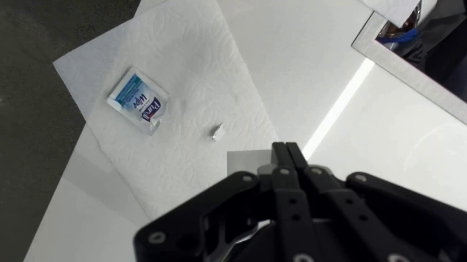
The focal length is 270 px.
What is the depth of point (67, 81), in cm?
27.9
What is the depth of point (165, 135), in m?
0.297
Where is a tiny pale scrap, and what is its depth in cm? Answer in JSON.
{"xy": [218, 132], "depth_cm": 29.6}
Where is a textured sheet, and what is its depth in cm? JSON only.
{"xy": [185, 106], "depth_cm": 28.8}
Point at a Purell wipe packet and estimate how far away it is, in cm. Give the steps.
Pixel: (140, 99)
Edge pixels: (119, 83), (162, 117)
Size in the image = √((162 - 119)² + (117 - 83)²) = 55 px
Real size ≈ 5.5 cm
Depth = focal length × real size / size in the image = 270 × 5.5 / 55 = 27.0 cm
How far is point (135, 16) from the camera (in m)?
0.262
